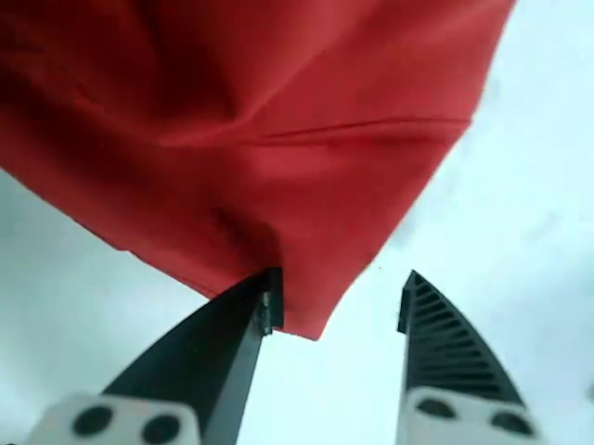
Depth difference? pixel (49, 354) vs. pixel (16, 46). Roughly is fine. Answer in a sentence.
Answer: Along the depth axis, pixel (49, 354) lies beyond pixel (16, 46) by 6 centimeters.
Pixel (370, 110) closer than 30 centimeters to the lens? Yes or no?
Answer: yes
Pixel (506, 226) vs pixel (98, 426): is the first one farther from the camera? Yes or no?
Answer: yes
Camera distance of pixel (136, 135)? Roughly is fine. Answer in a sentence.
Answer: The distance from the camera to pixel (136, 135) is 12 centimeters.
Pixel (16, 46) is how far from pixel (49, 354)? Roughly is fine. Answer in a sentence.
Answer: The distance from pixel (49, 354) to pixel (16, 46) is 12 centimeters.
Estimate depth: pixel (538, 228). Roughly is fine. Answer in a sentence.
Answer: Measured from the camera, pixel (538, 228) is 13 centimeters away.
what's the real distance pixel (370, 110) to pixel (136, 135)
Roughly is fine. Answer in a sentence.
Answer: The distance separating pixel (370, 110) and pixel (136, 135) is roughly 7 centimeters.
